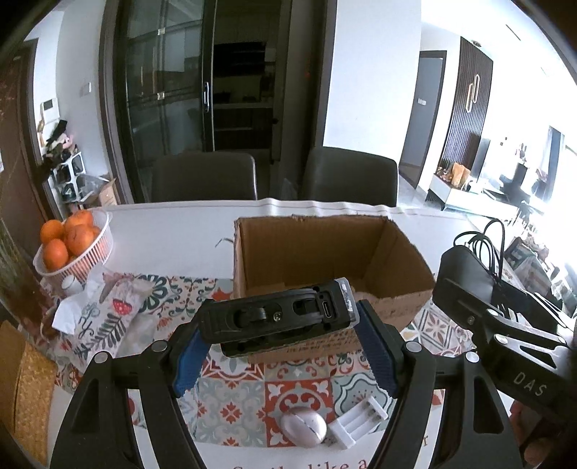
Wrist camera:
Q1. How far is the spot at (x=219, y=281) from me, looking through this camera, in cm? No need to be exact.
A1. 40

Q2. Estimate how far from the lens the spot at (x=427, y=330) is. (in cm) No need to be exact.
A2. 33

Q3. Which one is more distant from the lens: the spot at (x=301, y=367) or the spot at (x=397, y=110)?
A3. spot at (x=397, y=110)

